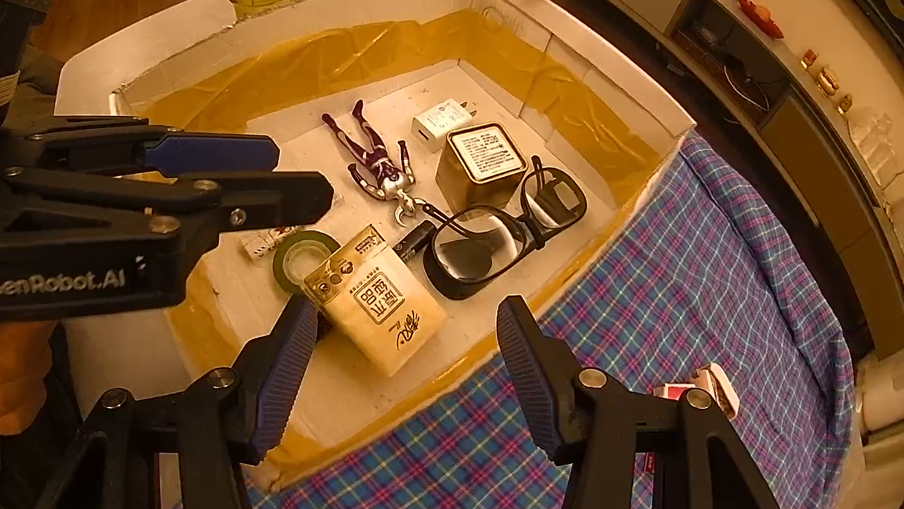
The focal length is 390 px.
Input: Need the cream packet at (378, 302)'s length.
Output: 7.4 cm, roughly.
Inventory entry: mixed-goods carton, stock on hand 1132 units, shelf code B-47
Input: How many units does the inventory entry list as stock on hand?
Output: 1132 units
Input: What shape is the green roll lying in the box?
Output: A round ring
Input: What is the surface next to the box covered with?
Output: It is covered with a blue plaid cloth with pink and green lines.
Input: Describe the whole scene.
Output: A white box with brown tape along its inner walls holds a mix of small items, including black-framed glasses, a toy figure, a square tin, a white plug adapter, a roll of green tape and a cream packet with Chinese characters. Black gripper jaws reach in from the left and bottom of the view. Behind the box there is a plaid cloth and a low cabinet with some ornaments on it.
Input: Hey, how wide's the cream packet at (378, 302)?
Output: That'd be about 5.3 cm.
